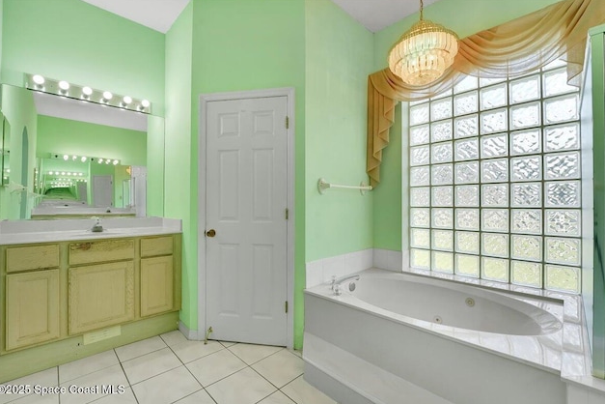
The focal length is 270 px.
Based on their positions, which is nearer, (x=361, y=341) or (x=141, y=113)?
(x=361, y=341)

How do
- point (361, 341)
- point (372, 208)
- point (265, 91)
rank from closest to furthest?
point (361, 341) → point (265, 91) → point (372, 208)

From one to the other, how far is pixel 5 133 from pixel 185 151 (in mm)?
1181

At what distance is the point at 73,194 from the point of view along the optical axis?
2351mm

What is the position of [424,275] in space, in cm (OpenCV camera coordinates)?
(98, 60, 214)

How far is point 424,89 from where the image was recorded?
6.88 ft

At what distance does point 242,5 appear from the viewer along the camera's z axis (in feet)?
6.94

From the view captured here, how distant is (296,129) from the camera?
2.01 m

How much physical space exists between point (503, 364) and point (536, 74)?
186 centimetres

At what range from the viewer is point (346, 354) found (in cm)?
156

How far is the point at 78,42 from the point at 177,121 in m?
1.01

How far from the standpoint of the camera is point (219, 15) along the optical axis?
7.09 ft

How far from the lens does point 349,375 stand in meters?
1.48

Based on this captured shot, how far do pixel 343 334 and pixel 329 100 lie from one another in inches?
68.1

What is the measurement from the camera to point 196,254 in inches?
86.6

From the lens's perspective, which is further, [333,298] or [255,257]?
[255,257]

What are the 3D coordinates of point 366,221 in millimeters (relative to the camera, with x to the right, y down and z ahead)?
(606, 188, 2518)

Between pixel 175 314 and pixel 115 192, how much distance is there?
1.27m

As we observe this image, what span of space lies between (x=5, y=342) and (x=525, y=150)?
11.8 feet

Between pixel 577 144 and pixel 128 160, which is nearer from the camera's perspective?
pixel 577 144

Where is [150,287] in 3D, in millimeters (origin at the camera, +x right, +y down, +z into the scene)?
(-1276, 716, 2229)

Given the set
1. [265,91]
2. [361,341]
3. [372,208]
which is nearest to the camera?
[361,341]

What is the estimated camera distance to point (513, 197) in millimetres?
1874
